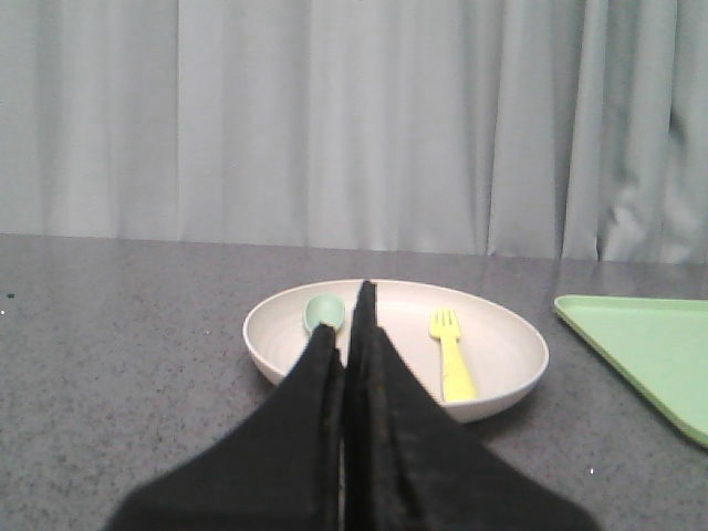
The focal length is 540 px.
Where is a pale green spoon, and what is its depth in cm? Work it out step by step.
Location: (323, 309)
Edge pixels: (303, 313), (344, 313)
Size in the image = 344 - 303 = 41 px
True size ≈ 3.5 cm
Depth = focal length * true size / size in the image = 540 * 3.5 / 41 = 46.1 cm
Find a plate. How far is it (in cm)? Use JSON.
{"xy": [505, 351], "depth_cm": 42.4}
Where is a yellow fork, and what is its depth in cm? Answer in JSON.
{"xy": [458, 386], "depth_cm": 35.9}
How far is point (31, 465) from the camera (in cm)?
28.3
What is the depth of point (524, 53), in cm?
71.4
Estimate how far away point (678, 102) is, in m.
0.758
